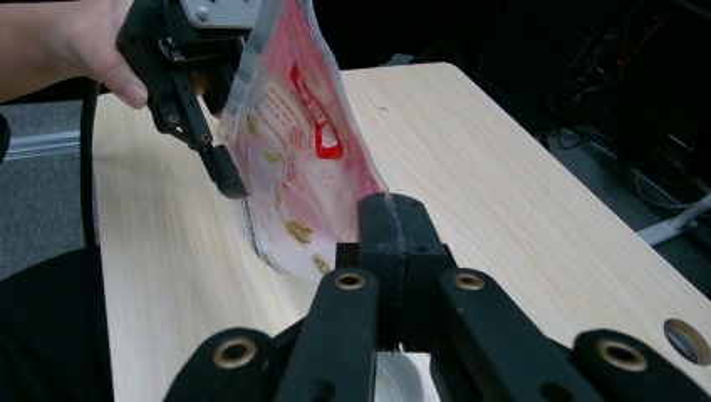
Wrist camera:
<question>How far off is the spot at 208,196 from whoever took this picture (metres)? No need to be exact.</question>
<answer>0.39 m.</answer>
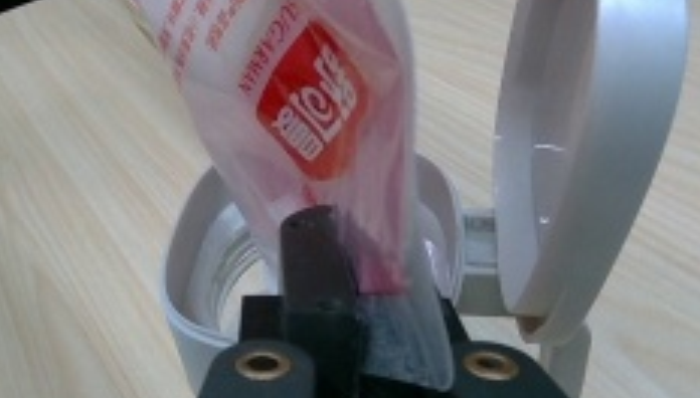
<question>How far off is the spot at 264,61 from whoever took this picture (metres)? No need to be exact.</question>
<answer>0.10 m.</answer>
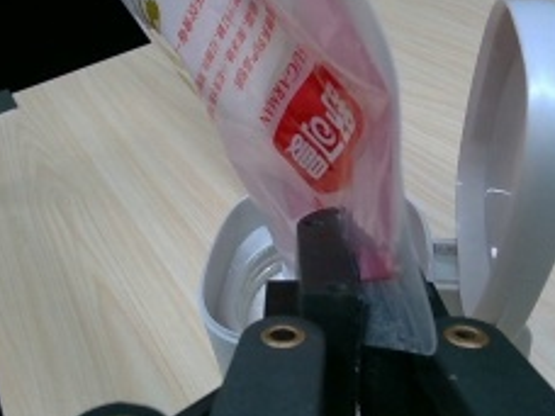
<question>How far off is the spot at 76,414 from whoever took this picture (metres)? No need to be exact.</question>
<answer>0.26 m.</answer>
